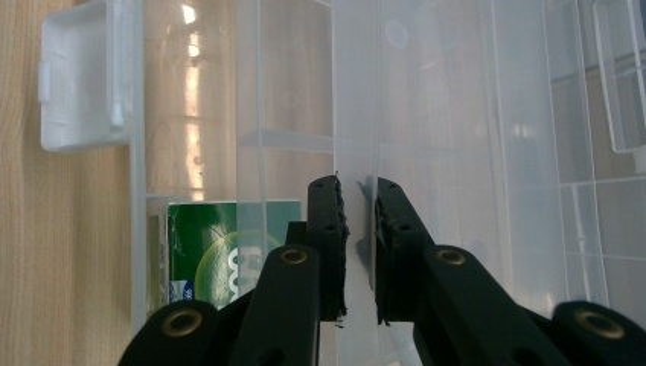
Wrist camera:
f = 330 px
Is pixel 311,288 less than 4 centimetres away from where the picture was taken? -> nope
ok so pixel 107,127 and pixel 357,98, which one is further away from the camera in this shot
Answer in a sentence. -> Pixel 107,127 sits farther back.
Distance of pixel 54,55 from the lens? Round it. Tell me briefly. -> Close to 16 centimetres.
